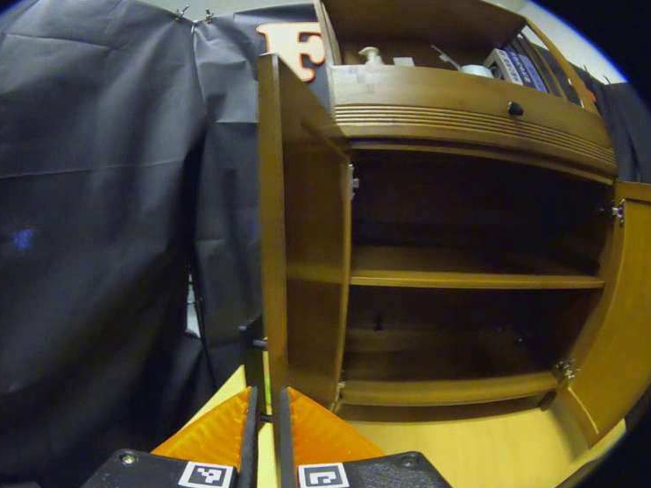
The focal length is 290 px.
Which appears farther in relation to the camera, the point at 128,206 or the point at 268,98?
the point at 128,206

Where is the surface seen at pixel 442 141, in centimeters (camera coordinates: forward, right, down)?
(31.2, 15.1, -14.6)

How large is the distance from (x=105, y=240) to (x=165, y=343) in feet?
1.134

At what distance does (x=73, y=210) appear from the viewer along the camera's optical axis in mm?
318

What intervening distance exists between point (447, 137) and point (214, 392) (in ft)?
3.128

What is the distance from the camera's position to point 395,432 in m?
0.449

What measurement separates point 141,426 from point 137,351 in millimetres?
263

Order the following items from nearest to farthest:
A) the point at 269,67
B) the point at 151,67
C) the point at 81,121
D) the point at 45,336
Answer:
the point at 269,67 < the point at 45,336 < the point at 81,121 < the point at 151,67

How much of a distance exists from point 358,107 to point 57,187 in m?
0.476

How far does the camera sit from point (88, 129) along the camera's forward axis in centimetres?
32.7

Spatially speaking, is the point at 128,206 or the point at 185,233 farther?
the point at 185,233

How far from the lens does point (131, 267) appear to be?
1.412 feet

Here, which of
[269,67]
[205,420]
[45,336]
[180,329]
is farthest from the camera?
[180,329]

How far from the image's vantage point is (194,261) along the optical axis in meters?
0.655

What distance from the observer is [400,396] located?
1.516ft

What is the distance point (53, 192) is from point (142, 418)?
0.628 metres

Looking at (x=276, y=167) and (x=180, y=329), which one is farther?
(x=180, y=329)

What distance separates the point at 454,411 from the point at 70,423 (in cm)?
81.6

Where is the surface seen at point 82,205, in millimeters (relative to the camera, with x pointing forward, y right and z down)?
(334, -396, -84)

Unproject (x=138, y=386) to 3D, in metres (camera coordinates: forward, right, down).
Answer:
(0.457, -0.414, 0.373)

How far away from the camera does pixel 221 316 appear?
2.312 ft

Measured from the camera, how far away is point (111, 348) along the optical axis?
0.391 m

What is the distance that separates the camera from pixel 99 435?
1.001ft
